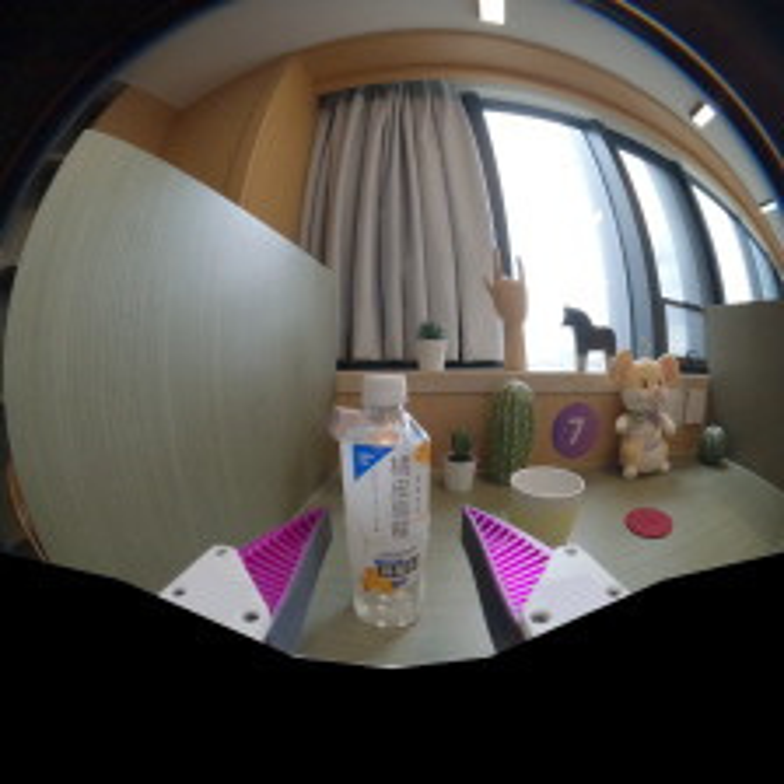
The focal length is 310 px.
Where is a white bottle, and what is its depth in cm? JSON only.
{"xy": [386, 456], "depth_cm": 18.4}
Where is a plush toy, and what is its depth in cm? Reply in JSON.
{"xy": [642, 386], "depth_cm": 44.1}
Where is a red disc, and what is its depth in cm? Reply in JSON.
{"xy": [638, 519], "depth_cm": 30.3}
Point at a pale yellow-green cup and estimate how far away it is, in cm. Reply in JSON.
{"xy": [544, 498], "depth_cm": 27.9}
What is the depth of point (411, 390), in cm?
59.9
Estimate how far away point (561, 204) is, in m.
1.043
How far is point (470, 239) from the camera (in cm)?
84.9
